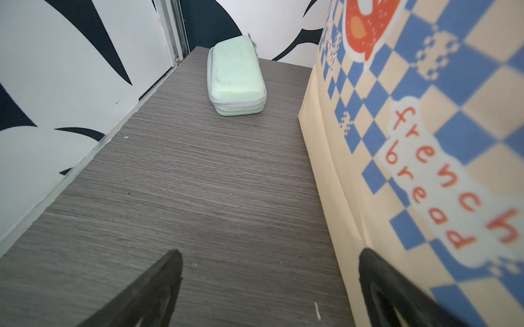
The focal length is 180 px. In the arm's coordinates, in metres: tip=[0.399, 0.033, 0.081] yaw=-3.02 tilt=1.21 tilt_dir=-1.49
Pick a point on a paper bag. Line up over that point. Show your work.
Paper bag: at (412, 115)
Where the gripper would land: (258, 287)
Error right in the picture ~ 0.054 m
Error up in the picture ~ 0.036 m
Picture right, in the arm's axes = (cos(yaw), sin(yaw)) = (cos(-3.02), sin(-3.02)) = (-0.993, -0.121)
Picture up, in the arm's axes = (-sin(yaw), cos(yaw)) = (0.121, -0.993)
Move = error right * picture right + error up * picture up = 0.054 * (-0.993, -0.121) + 0.036 * (0.121, -0.993) = (-0.049, -0.042) m
New position = tip + move = (0.399, 0.033) + (-0.049, -0.042) = (0.350, -0.009) m
Distance to move = sqrt((-0.049)**2 + (-0.042)**2) = 0.065 m
Lined up before the move (within 0.02 m)? 0.065 >= 0.02, so no
